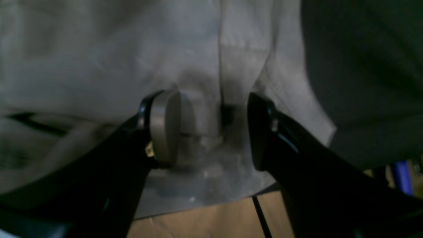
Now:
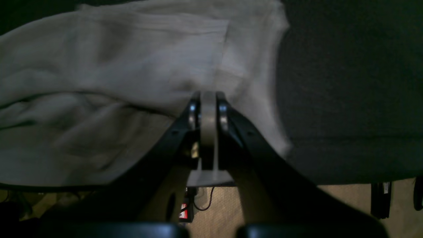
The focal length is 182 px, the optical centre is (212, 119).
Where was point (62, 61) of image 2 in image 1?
out of view
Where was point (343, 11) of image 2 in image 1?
out of view
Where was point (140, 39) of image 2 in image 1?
out of view
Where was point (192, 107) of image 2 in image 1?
on the gripper
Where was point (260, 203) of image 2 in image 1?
on the gripper
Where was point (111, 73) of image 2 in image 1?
out of view
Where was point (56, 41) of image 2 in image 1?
out of view
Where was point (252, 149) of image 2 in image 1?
on the gripper
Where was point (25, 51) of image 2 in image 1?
out of view
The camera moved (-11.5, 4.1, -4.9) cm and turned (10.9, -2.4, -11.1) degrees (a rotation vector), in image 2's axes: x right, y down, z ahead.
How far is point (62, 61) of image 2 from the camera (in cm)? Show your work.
In image 1: out of view, so can't triangulate
Estimated depth: about 19.2 cm
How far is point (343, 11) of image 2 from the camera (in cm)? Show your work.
In image 1: out of view, so can't triangulate
Estimated depth: about 19.7 cm
